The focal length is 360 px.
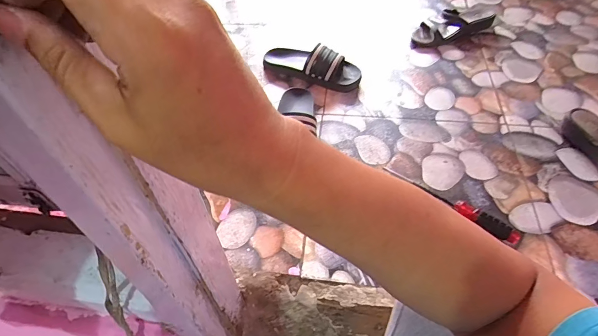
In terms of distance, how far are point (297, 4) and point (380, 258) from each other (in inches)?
47.04

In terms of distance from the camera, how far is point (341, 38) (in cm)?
105.9

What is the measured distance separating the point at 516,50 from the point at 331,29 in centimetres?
50.1

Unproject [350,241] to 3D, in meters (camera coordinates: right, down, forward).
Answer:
(0.031, 0.046, 0.225)

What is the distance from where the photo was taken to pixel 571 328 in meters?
0.25

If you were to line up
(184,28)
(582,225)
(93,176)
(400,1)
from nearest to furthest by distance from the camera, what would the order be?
(184,28) → (93,176) → (582,225) → (400,1)

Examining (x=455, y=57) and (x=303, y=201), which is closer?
(x=303, y=201)

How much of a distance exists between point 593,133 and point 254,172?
2.685ft

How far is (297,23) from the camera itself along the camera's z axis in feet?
3.66

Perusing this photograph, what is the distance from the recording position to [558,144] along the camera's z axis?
744 mm

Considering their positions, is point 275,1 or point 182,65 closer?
point 182,65

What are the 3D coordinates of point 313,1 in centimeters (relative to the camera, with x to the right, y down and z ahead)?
(4.7, -56.5, 125.0)

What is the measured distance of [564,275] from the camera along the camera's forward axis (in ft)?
1.88

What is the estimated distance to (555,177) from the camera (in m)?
0.69

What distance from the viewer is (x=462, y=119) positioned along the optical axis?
800mm

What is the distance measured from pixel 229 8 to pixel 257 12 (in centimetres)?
16.7

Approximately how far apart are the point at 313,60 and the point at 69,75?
31.17 inches

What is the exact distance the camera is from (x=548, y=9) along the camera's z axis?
1.16 meters

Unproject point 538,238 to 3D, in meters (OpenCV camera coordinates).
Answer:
(0.400, 0.117, 0.618)

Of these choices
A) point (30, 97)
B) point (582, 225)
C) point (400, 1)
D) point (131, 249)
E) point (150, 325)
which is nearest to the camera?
point (30, 97)

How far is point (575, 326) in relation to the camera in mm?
245

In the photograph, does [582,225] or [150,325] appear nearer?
[150,325]

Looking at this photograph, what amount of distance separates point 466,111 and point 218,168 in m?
0.80
